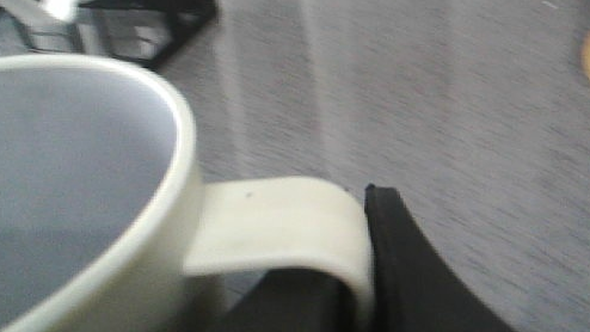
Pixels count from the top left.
tool-frame up/down offset to the cup seen at column 134, row 203 - Up by 0.9 cm.
the cup seen at column 134, row 203 side relative to gripper (left/right) - Left.
